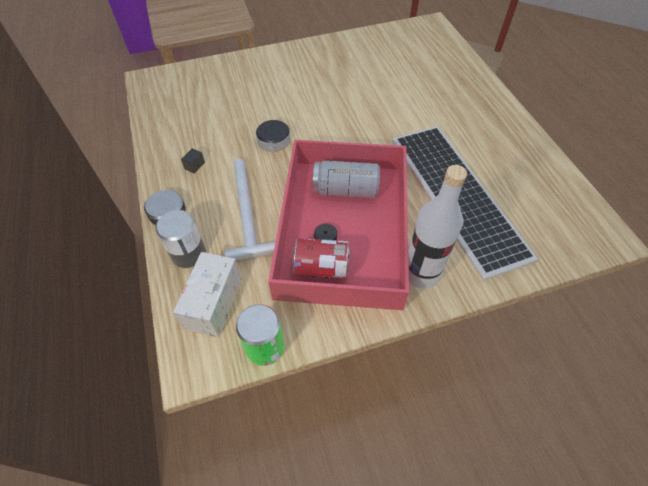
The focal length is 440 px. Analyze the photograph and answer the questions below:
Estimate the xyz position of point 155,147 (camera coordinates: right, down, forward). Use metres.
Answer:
(-0.430, -0.245, 1.133)

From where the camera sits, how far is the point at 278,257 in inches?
34.82

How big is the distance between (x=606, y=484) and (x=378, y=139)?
1258mm

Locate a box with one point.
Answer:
(208, 294)

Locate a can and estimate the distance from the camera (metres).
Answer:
(180,237), 0.844 metres

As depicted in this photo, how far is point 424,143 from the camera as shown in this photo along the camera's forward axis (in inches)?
43.78

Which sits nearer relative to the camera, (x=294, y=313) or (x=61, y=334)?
(x=294, y=313)

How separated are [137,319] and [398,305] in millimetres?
1112

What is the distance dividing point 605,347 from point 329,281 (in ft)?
4.130

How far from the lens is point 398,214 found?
1.003 meters

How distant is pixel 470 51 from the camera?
1353mm

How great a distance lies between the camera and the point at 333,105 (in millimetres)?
1218

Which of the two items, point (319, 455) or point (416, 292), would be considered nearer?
point (416, 292)

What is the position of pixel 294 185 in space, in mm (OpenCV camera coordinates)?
(-70, -135, 1052)

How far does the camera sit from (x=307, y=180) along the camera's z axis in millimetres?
1063

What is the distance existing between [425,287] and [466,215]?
0.207 meters

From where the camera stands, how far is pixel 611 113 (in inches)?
90.75

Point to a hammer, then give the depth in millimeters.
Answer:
[247,221], 967 millimeters

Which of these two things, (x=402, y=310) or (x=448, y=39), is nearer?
(x=402, y=310)

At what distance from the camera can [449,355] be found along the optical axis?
5.220 ft
